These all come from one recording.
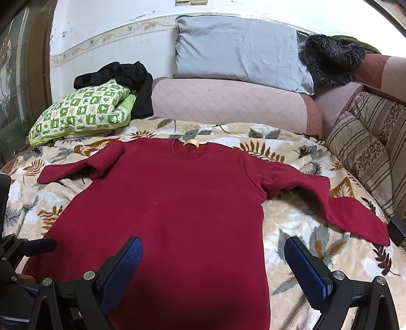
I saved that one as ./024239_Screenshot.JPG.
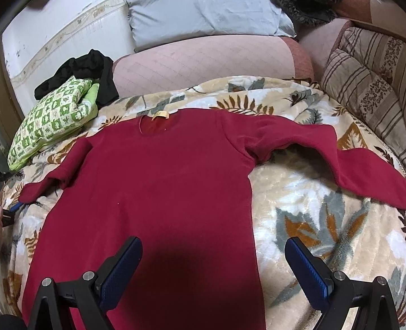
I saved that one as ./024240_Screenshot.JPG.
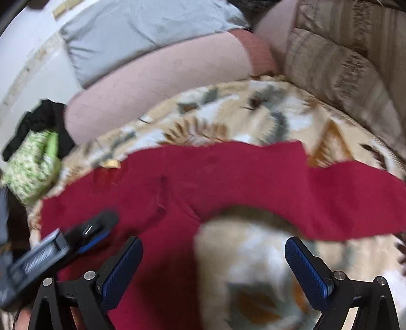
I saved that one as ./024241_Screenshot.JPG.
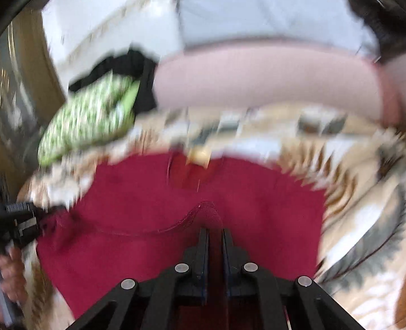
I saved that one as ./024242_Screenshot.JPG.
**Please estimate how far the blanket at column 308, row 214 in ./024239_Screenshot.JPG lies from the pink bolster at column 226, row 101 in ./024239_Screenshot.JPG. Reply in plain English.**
As the crow flies, the blanket at column 308, row 214 in ./024239_Screenshot.JPG to the pink bolster at column 226, row 101 in ./024239_Screenshot.JPG is 488 millimeters.

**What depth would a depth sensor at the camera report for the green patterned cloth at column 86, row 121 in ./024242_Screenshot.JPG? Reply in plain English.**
The z-distance from the camera to the green patterned cloth at column 86, row 121 in ./024242_Screenshot.JPG is 416 millimeters.

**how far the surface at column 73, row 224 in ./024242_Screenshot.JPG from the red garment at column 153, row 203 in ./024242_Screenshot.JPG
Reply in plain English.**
Measured in 3D, the distance from the surface at column 73, row 224 in ./024242_Screenshot.JPG to the red garment at column 153, row 203 in ./024242_Screenshot.JPG is 158 millimeters.

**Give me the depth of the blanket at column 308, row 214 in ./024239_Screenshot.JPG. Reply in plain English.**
The blanket at column 308, row 214 in ./024239_Screenshot.JPG appears at a camera distance of 271 millimeters.

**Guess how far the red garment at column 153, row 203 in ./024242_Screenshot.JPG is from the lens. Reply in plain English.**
The estimated depth of the red garment at column 153, row 203 in ./024242_Screenshot.JPG from the camera is 243 millimeters.

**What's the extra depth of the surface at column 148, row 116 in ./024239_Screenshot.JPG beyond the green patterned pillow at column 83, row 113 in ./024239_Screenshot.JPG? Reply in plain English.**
Behind the green patterned pillow at column 83, row 113 in ./024239_Screenshot.JPG, at a greater camera distance, sits the surface at column 148, row 116 in ./024239_Screenshot.JPG, by 131 millimeters.

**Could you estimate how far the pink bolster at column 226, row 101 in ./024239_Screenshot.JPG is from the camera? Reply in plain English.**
The camera sees the pink bolster at column 226, row 101 in ./024239_Screenshot.JPG at a depth of 616 millimeters.

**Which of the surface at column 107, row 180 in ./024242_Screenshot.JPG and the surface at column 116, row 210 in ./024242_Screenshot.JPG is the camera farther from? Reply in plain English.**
Of the surface at column 107, row 180 in ./024242_Screenshot.JPG and the surface at column 116, row 210 in ./024242_Screenshot.JPG, the camera is farther from the surface at column 107, row 180 in ./024242_Screenshot.JPG.

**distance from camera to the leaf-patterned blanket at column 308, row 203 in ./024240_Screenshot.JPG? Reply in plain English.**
Judging by eye, the leaf-patterned blanket at column 308, row 203 in ./024240_Screenshot.JPG is 183 millimeters from the camera.

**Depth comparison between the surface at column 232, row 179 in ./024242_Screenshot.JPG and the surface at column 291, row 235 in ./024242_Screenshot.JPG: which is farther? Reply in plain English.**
Checking the surface at column 232, row 179 in ./024242_Screenshot.JPG against the surface at column 291, row 235 in ./024242_Screenshot.JPG, the farther from the camera turns out to be the surface at column 232, row 179 in ./024242_Screenshot.JPG.

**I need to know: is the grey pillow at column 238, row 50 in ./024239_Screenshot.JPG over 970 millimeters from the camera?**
No.

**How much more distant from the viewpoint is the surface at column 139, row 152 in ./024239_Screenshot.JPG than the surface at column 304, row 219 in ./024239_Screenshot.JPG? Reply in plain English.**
From the viewpoint, the surface at column 139, row 152 in ./024239_Screenshot.JPG is farther than the surface at column 304, row 219 in ./024239_Screenshot.JPG by approximately 184 millimeters.

